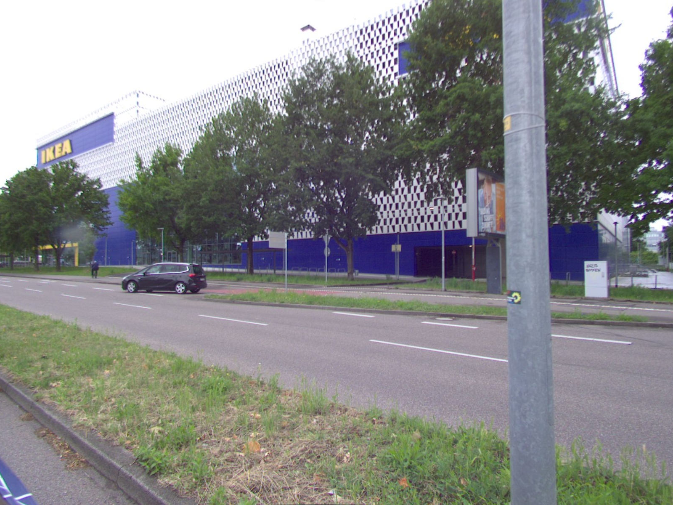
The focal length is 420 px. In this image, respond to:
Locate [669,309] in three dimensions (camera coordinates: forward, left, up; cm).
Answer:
(1404, -1082, -180)

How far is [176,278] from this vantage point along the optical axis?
21698 millimetres

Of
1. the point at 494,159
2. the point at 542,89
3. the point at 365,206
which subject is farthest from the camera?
the point at 365,206

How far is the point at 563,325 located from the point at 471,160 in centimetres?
1808

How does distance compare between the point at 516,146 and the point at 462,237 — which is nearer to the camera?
the point at 516,146

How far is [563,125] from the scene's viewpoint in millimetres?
1933

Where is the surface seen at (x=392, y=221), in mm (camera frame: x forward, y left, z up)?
(54732, -7208, 3905)

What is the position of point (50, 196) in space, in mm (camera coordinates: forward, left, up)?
(57999, 40546, 7644)

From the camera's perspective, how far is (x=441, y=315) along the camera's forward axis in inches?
501

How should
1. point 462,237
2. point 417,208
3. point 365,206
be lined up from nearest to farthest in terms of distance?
point 365,206 < point 462,237 < point 417,208

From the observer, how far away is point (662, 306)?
599 inches

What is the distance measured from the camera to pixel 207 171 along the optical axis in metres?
38.4

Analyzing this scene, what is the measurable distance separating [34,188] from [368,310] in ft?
193

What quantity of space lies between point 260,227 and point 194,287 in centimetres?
1547

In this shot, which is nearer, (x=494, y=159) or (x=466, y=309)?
(x=466, y=309)

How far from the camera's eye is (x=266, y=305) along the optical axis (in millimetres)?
15600

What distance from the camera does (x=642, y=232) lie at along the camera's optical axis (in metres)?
23.1

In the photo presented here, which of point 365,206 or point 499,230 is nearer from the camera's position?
point 499,230

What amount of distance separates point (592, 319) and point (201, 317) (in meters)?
10.6

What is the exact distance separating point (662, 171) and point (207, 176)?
3045cm

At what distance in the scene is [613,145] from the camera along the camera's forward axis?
20.1m

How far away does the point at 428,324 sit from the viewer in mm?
10808

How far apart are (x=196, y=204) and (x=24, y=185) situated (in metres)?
37.5
